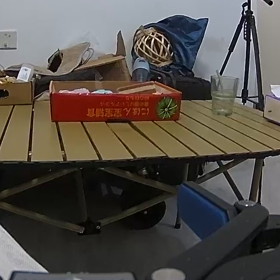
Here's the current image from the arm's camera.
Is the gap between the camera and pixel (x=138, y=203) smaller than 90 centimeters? yes
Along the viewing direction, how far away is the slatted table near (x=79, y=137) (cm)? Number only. 65.0
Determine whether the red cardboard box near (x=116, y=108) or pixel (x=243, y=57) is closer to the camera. red cardboard box near (x=116, y=108)
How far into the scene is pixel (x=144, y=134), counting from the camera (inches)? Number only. 27.3
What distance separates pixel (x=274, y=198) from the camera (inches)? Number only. 60.0
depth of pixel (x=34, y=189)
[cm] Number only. 65.1
